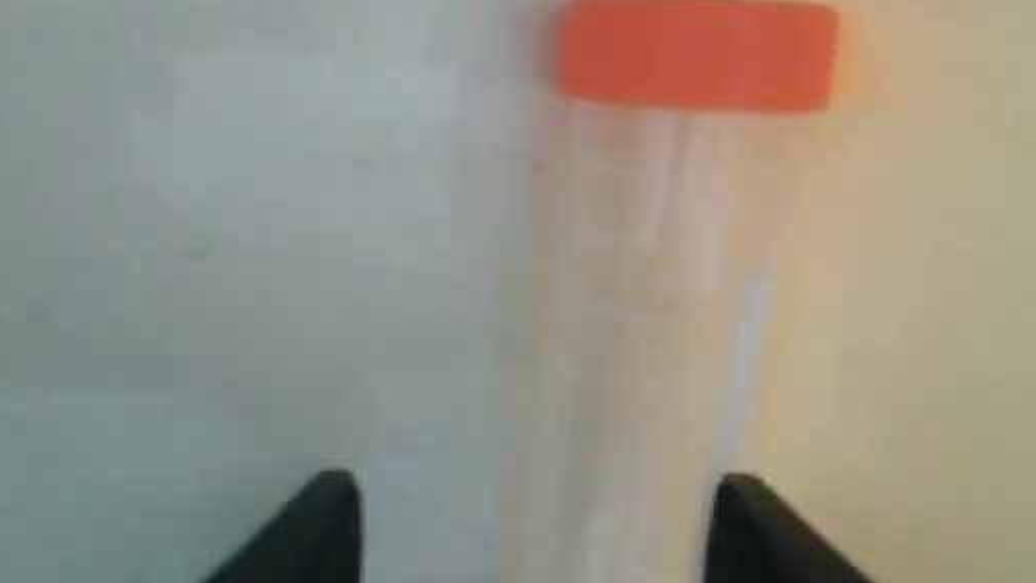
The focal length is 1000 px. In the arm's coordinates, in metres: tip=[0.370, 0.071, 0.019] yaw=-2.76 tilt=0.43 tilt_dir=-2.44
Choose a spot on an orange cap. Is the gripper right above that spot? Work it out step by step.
Orange cap: pixel (633, 47)
Spot straight below the gripper: (480, 480)
Gap right in the image ≈ 0.011 m
Gap up in the image ≈ 0.058 m
Image right, in the arm's axes = (cos(yaw), sin(yaw)) = (cos(-2.76), sin(-2.76)) = (-0.928, -0.372)
Image up, in the arm's axes = (-sin(yaw), cos(yaw)) = (0.372, -0.928)
Move = gap right × image right + gap up × image up = 0.011 × (-0.928, -0.372) + 0.058 × (0.372, -0.928) = (0.011, -0.058) m
Target = tip + move = (0.370, 0.071) + (0.011, -0.058) = (0.381, 0.013) m
Distance to move = √(0.011² + (-0.058)²) = 0.059 m
Lined up (within 0.02 m)? 0.059 ≥ 0.02, so no
